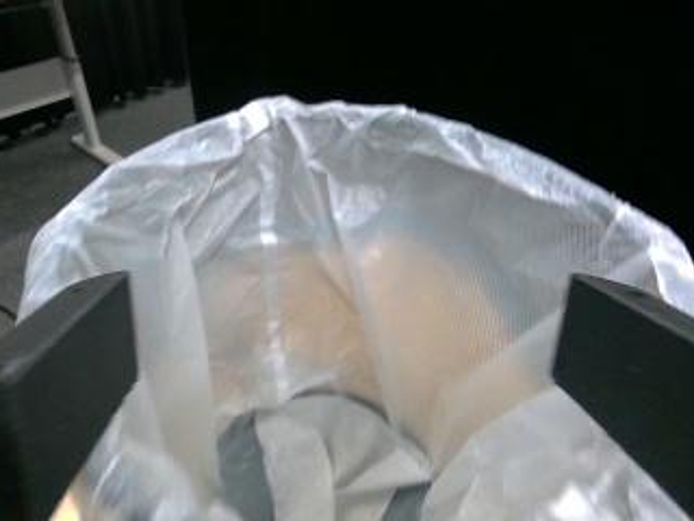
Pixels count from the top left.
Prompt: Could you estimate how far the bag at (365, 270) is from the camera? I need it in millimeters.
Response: 307 millimeters.

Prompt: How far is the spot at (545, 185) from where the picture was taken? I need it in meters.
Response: 0.233 meters.

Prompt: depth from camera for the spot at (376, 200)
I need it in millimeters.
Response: 288 millimeters.

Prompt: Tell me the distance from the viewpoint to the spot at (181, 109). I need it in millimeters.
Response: 2282 millimeters.

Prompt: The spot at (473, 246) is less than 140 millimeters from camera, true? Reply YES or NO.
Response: NO.

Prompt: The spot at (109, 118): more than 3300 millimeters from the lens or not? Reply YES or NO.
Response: NO.

